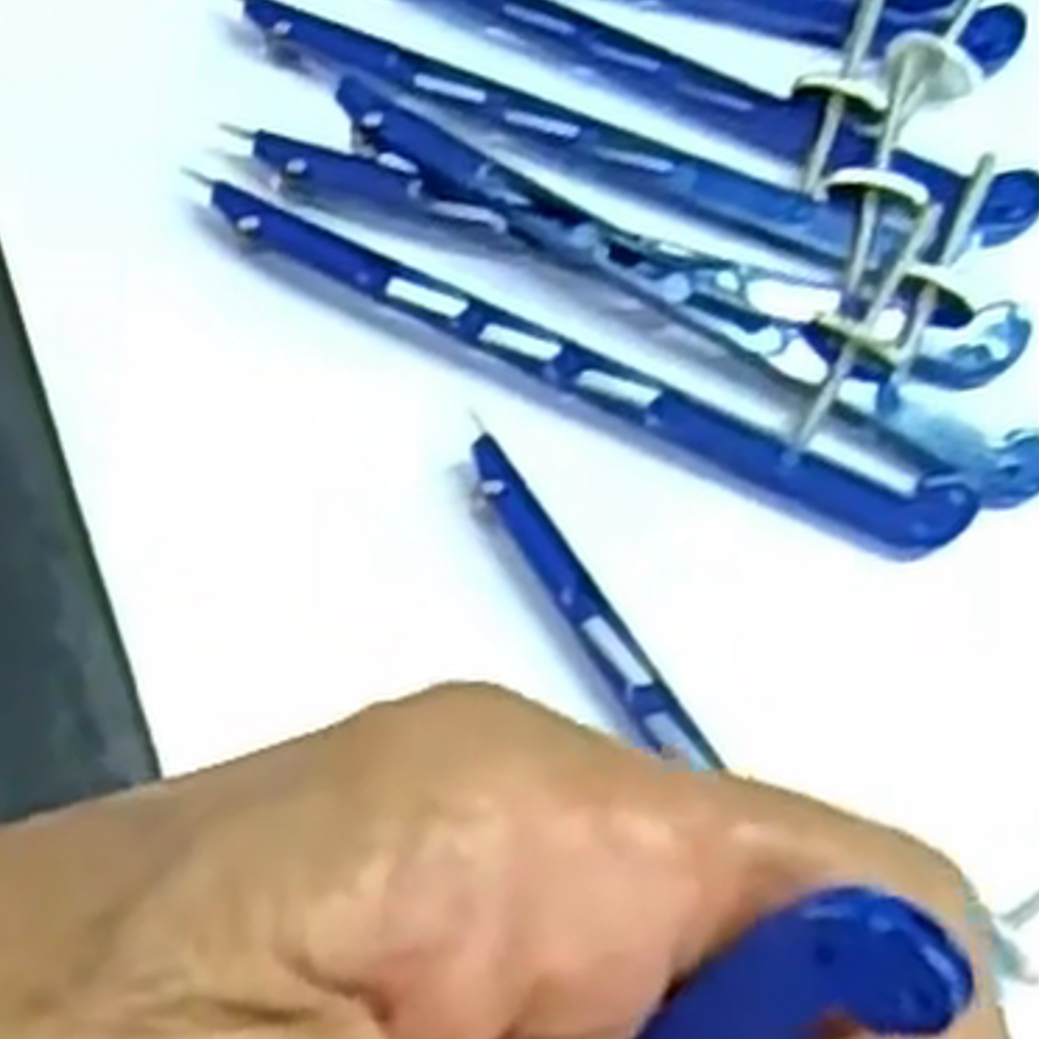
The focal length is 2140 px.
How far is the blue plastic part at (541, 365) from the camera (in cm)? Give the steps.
Edge pixels: (216, 216), (969, 525)
Actual size ≈ 12.1 cm
Apparent size = √((969 - 216)² + (525 - 216)²) = 814 px
Depth = focal length × actual size / apparent size = 2140 × 12.1 / 814 = 31.8 cm
